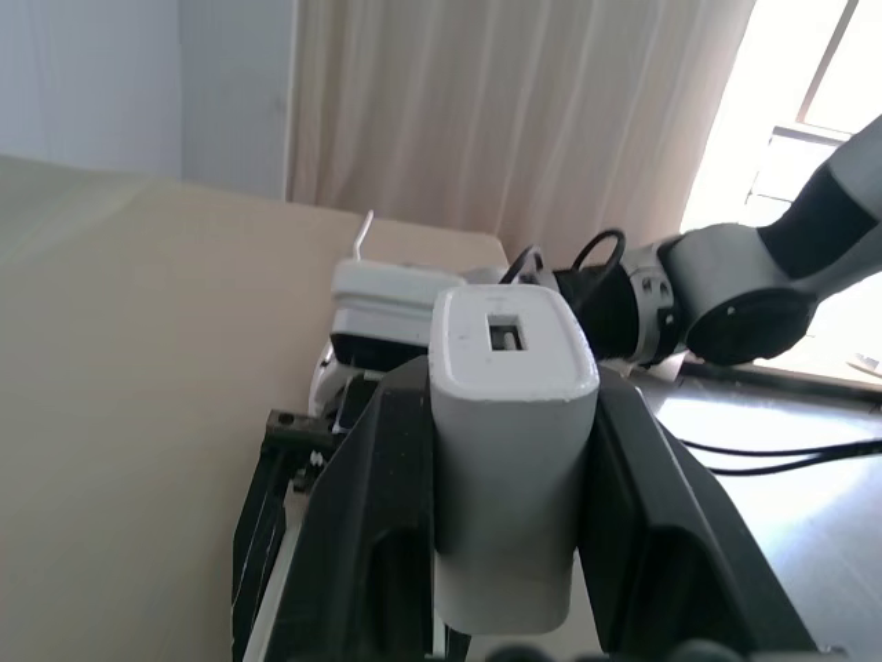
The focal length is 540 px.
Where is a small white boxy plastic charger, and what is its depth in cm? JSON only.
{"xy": [513, 368], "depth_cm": 7.0}
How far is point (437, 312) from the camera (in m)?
0.086
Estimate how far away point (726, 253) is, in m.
0.291
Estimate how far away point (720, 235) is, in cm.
30.0
